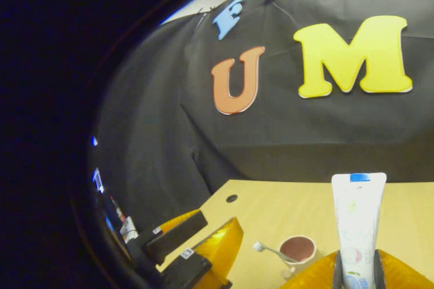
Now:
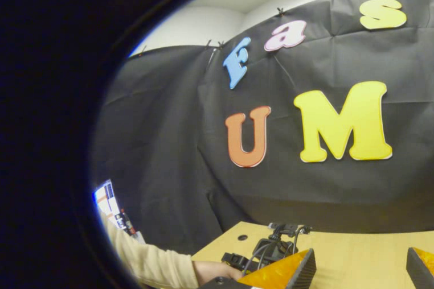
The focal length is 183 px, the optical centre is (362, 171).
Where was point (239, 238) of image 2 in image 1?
[228, 200]
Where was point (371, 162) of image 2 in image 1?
[386, 97]
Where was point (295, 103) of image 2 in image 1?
[295, 37]
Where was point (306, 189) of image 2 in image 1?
[306, 130]
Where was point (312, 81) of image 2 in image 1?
[317, 17]
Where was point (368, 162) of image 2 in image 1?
[382, 97]
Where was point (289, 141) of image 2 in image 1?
[285, 78]
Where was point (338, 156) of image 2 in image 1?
[346, 89]
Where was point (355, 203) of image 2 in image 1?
[365, 145]
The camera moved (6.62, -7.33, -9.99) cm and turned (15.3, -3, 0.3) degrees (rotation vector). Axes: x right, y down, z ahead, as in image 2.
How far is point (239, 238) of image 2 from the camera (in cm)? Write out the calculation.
Same point in image 1: (228, 200)
Lens distortion: too large to triangulate
Depth ≈ 65.0 cm
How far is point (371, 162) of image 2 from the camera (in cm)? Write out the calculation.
Same point in image 1: (386, 97)
Lens distortion: too large to triangulate
Depth ≈ 64.1 cm
